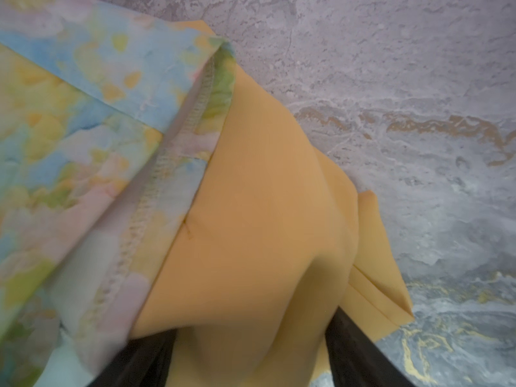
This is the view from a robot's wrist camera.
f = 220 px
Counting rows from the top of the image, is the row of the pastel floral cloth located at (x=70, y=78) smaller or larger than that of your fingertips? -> Smaller.
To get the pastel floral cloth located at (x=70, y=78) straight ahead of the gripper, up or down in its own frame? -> Up.
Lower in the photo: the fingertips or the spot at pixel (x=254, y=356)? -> The spot at pixel (x=254, y=356).
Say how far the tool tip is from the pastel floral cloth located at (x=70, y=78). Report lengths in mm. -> 112 mm.
